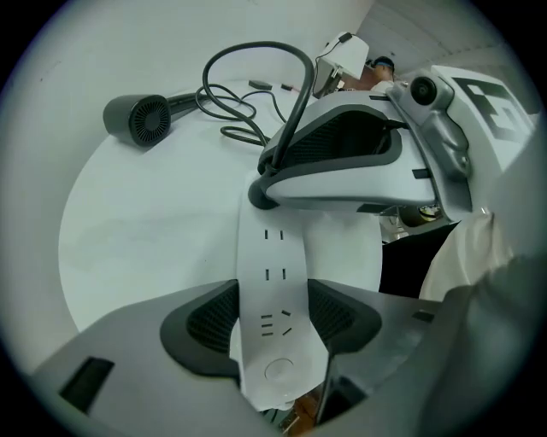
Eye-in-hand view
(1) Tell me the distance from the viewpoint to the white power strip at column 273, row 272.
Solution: Looks like 9.0 cm.
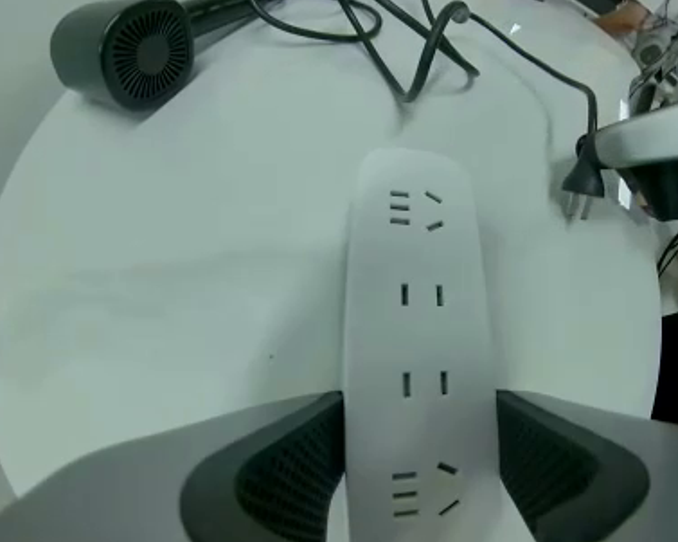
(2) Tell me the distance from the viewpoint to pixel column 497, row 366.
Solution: Looks like 11.1 cm.
